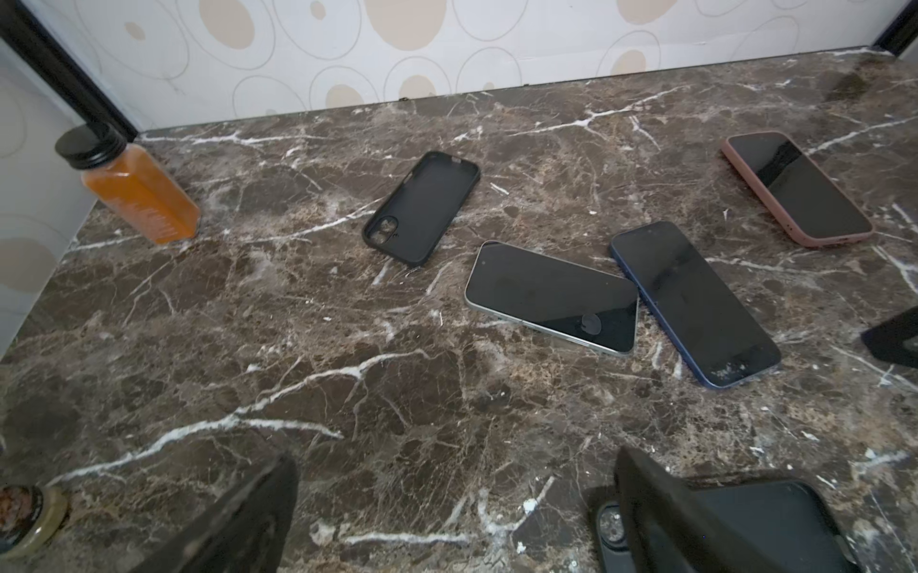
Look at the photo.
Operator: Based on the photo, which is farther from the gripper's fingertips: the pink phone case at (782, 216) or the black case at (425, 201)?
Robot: the pink phone case
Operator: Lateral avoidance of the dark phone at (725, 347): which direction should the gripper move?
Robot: left
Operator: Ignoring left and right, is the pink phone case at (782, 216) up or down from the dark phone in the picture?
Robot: up
